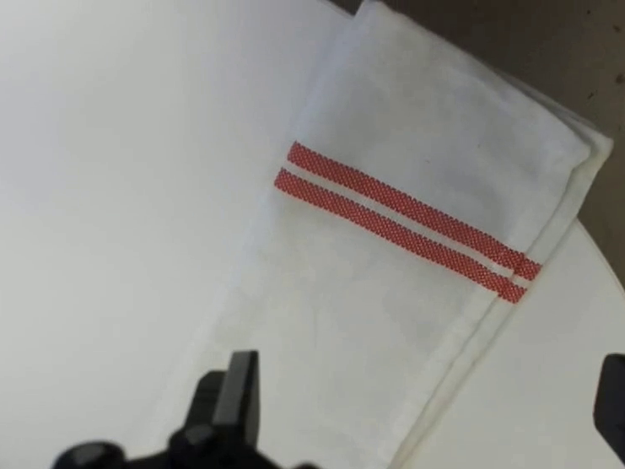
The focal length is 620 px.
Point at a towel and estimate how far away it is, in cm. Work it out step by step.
Location: (376, 354)
Edge pixels: (272, 196), (497, 334)
Apparent size = √((497 − 272)² + (334 − 196)²) = 264 px
Real size ≈ 14.3 cm
Depth = focal length × real size / apparent size = 620 × 14.3 / 264 = 33.6 cm
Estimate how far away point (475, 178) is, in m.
0.30
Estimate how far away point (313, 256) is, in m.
0.32
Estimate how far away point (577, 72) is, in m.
0.99
